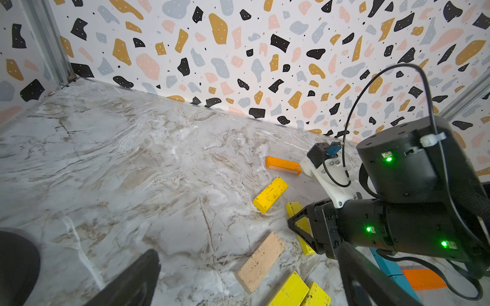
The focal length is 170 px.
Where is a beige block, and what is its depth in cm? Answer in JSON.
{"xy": [260, 260], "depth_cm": 25.0}
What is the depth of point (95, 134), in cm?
33.4
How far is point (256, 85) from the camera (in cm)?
51.4
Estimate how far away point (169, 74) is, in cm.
47.4
